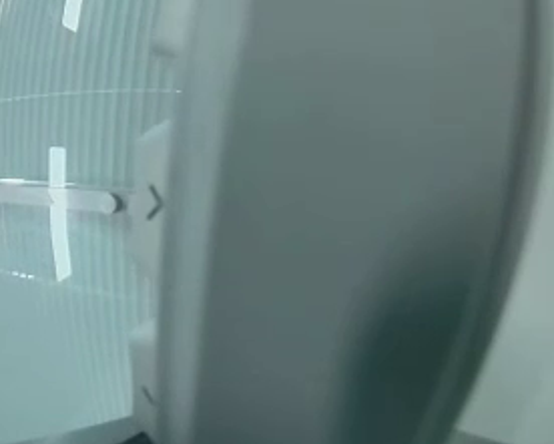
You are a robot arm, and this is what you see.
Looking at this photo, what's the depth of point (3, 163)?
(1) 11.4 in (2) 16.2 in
(2) 16.2 in
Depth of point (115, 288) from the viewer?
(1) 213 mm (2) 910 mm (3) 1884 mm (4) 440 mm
(4) 440 mm
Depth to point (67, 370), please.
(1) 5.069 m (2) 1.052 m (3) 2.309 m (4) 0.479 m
(4) 0.479 m
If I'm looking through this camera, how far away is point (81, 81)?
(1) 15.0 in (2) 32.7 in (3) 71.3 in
(1) 15.0 in
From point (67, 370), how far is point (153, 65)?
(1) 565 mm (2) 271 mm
(1) 565 mm
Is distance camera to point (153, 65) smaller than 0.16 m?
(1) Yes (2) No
(2) No
